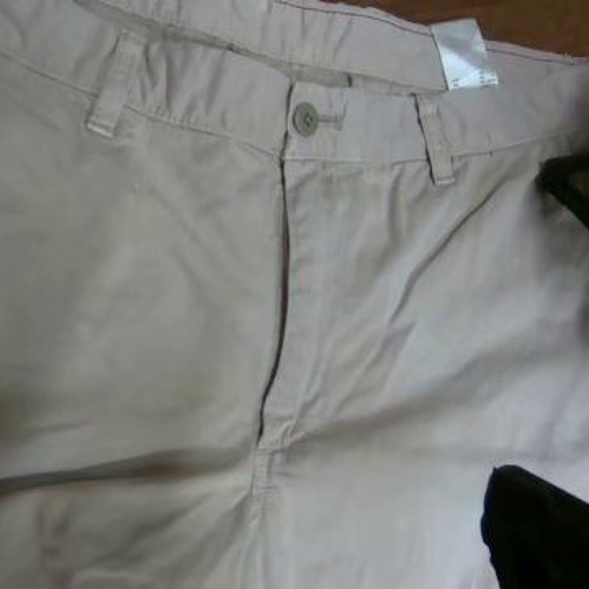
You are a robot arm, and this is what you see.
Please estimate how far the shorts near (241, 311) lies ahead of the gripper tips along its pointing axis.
Approximately 17.8 centimetres.

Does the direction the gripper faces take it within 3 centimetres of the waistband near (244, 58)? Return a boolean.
False

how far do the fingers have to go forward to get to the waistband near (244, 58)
Approximately 23.7 centimetres.

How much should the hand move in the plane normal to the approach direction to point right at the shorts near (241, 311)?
0.4 centimetres to the right; 5.9 centimetres down.

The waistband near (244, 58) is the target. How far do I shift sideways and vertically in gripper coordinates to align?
0.6 centimetres to the right; 6.2 centimetres up.

